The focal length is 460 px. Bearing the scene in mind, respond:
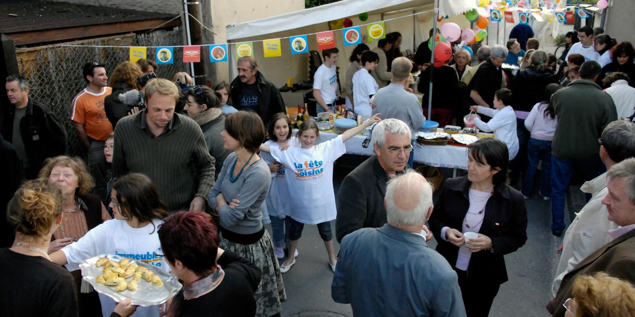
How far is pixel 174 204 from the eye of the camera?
3.34 meters

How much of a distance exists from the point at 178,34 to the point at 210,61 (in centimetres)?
130

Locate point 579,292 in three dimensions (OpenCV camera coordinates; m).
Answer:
(0.89, 0.46, 1.56)

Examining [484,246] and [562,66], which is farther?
[562,66]

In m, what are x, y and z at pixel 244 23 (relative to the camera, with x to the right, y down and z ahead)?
(-1.10, -2.03, 6.91)

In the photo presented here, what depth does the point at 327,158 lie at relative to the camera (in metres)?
4.27

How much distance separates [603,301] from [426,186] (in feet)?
2.67

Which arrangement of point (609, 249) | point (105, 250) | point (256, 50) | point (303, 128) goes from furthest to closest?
point (256, 50) > point (303, 128) > point (105, 250) > point (609, 249)

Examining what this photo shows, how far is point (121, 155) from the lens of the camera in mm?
3270

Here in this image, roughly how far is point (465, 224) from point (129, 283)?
2.01 metres

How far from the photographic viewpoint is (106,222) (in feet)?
8.84

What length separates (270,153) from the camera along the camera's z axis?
4.46 meters

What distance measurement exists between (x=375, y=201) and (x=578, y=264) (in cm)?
112

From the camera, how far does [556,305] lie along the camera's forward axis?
8.10 feet

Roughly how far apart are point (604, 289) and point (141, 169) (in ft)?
9.22

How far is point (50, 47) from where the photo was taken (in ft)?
18.1

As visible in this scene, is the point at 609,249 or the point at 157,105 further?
the point at 157,105

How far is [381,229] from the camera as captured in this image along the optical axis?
7.01 feet

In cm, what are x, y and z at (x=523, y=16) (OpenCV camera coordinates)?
(462, -319, 1034)

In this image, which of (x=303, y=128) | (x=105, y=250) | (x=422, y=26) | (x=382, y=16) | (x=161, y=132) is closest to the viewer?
(x=105, y=250)

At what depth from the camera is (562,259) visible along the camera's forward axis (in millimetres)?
2910

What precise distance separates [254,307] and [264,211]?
7.92 feet

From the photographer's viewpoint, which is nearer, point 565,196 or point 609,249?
point 609,249
